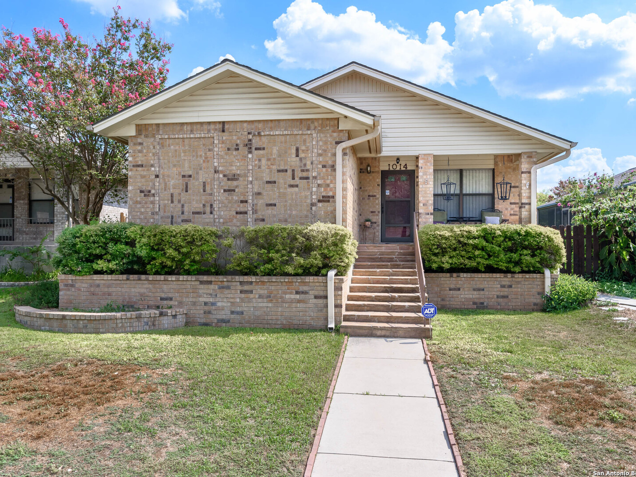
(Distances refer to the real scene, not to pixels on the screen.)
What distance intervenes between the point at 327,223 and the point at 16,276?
375 inches

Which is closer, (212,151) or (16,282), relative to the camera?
(212,151)

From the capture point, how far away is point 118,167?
12484mm

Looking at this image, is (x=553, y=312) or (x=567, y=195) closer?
(x=553, y=312)

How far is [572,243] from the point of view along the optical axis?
38.3 ft

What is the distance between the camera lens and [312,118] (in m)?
8.83

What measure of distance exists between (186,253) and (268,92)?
3709mm

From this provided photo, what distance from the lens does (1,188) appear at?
1531 centimetres

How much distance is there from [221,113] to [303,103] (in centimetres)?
171

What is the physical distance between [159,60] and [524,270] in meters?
11.8

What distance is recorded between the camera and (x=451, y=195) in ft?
43.1

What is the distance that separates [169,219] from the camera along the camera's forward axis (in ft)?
29.9

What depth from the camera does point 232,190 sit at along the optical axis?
9025mm

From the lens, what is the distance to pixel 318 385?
184 inches

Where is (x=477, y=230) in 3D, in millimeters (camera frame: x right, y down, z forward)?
(3385, -166, 9300)

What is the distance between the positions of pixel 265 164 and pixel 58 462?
22.1 ft

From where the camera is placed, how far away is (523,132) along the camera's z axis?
11457 mm

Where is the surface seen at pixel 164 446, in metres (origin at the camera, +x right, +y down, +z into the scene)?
(-1.21, 1.63, 3.35)

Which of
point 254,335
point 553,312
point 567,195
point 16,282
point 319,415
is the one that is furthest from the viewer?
point 567,195

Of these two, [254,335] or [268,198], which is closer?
[254,335]

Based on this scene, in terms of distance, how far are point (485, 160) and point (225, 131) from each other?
7859mm

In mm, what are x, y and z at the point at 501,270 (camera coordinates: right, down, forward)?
(3850, 674, 9213)

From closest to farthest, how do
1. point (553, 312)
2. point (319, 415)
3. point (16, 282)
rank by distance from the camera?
point (319, 415) → point (553, 312) → point (16, 282)
